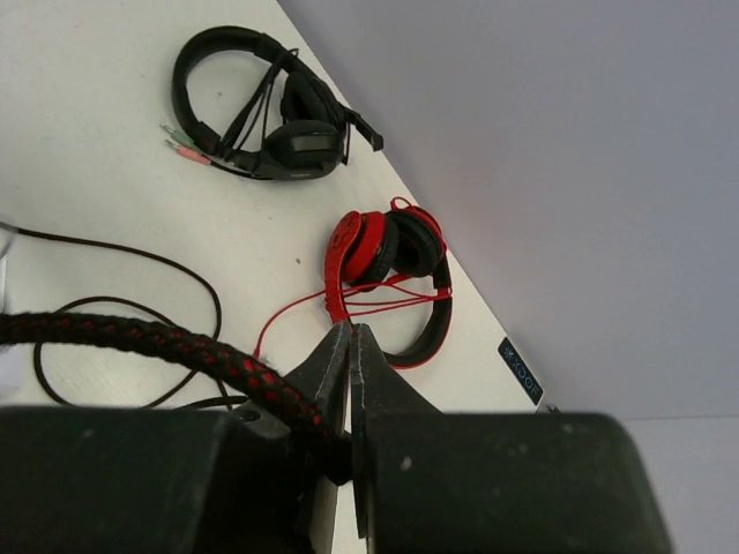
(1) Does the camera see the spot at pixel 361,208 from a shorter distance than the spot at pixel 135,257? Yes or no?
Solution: no
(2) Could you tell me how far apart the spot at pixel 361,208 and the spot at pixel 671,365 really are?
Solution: 428 mm
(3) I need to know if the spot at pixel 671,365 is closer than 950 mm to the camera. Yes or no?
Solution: yes
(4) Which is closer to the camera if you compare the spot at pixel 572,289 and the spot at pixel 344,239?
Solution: the spot at pixel 344,239
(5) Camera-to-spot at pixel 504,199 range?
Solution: 562 mm
